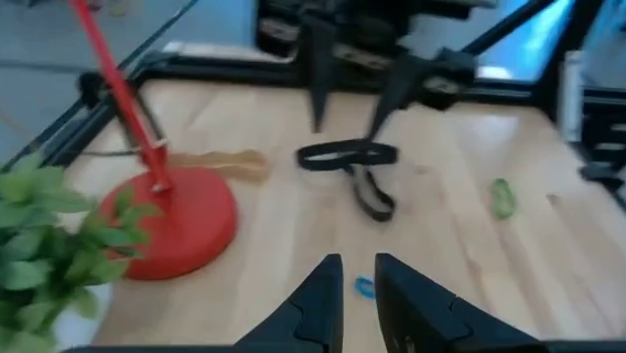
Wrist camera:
The sideways correction needed to align the end effector with the plant at (x=36, y=263) is 6.9 inches to the left.
Only counting the approach direction, the plant at (x=36, y=263) is forward of the fingertip plane by 3.3 inches.
